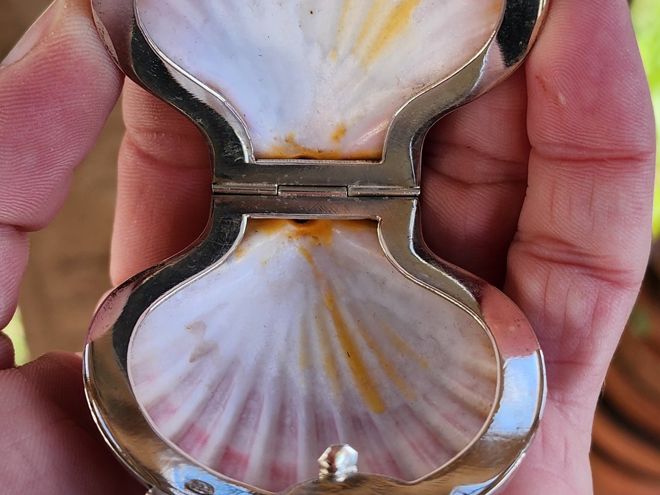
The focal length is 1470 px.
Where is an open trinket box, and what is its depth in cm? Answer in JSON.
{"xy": [319, 172], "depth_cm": 19.6}
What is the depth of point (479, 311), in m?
0.192
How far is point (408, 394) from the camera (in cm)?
20.0
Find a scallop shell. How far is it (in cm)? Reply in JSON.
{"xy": [313, 359], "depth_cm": 20.3}
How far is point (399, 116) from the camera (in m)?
0.194
